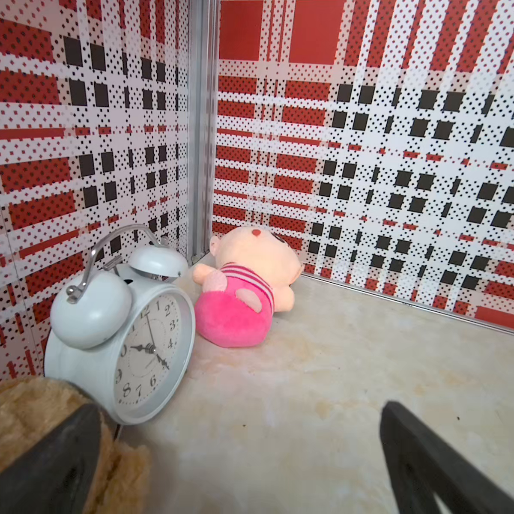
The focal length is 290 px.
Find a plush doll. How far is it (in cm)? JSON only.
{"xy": [246, 290], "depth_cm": 30.4}
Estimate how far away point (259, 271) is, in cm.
35.1
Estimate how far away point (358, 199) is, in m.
0.477
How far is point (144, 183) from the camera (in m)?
0.420
